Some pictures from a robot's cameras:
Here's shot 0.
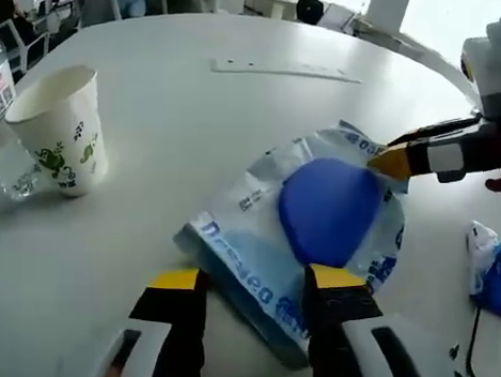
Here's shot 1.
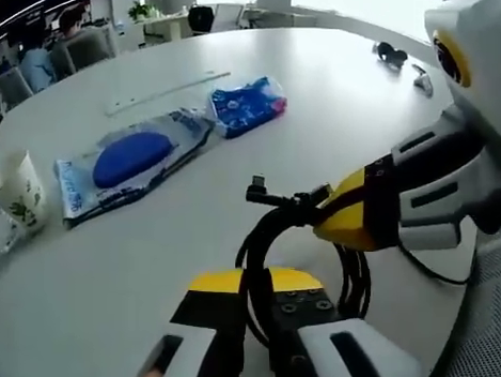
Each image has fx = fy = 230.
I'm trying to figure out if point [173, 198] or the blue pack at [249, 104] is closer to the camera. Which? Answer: Point [173, 198].
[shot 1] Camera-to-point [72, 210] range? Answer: Approx. 8 inches.
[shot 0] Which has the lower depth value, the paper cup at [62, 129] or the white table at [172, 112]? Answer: The paper cup.
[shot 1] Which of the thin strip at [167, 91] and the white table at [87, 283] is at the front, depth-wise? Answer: The white table.
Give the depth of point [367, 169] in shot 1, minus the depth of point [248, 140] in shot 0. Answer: -3 inches.
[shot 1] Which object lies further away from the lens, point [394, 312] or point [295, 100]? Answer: Point [295, 100].
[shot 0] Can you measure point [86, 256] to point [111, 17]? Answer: Approx. 85 inches.
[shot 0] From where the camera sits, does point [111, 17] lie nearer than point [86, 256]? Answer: No.
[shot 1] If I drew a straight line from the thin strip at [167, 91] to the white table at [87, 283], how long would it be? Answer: Approx. 15 inches.
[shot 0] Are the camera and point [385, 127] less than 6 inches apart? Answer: No.
